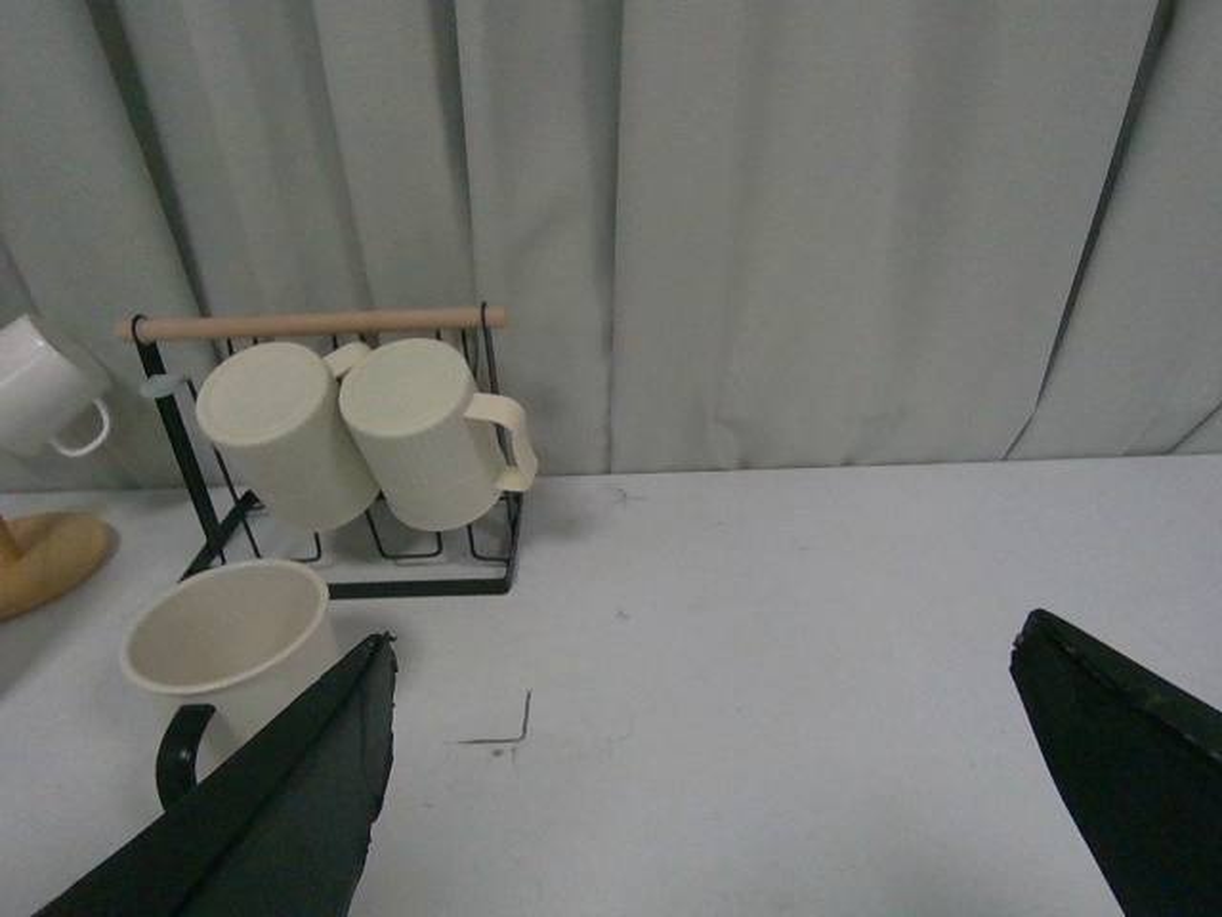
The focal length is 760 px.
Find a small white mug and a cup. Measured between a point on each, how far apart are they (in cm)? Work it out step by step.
Small white mug: pixel (264, 409), depth ≈ 41.1 cm
Cup: pixel (52, 381), depth ≈ 47.6 cm
Gap across the image ≈ 16.7 cm
Depth gap = 47.6 - 41.1 = 6.5 cm
Total distance = sqrt(gap across the image^2 + depth gap^2) = sqrt(16.7^2 + 6.5^2) = 17.9 cm
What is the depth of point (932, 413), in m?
0.601
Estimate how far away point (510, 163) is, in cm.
46.8
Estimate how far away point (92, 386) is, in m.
0.499
